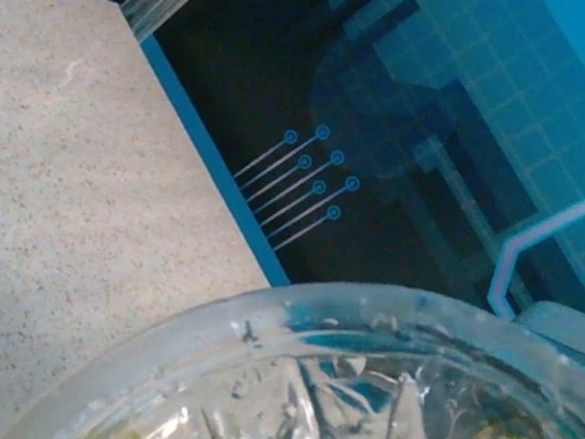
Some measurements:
What's the camera's distance to the spot at (x=176, y=18), in cm? Roughly is fine. Tell me briefly. Answer: Close to 80 cm.
how far between the spot at (x=203, y=133) and the spot at (x=176, y=18)
(in cm) Roughly is fine. Tell me briefly. Answer: About 16 cm, straight-line.
With the spot at (x=93, y=256) as zero, what's the depth of the spot at (x=203, y=133), in cm? Roughly is fine. Tell me briefly. Answer: It's 31 cm farther away.
Distance of the spot at (x=63, y=53) from the lens, in cm? Roughly is fine. Tell me briefly. Answer: Depth: 60 cm.
Give me the range from the camera to the spot at (x=65, y=158). (in cm) Roughly is fine. Tell me briefly. Answer: 51 cm or so.
Compared with the spot at (x=549, y=256), is the spot at (x=301, y=188) closer to the camera? Yes or no? Answer: No.
distance the spot at (x=65, y=158) and the spot at (x=93, y=256)
(in cm) Roughly is fine. Tell me briefly. Answer: Estimated: 10 cm.
Based on this photo, what's the distance between the spot at (x=63, y=53) and the spot at (x=301, y=188), in cm? Roughly is fine. Tell me briefly. Answer: The distance is about 31 cm.
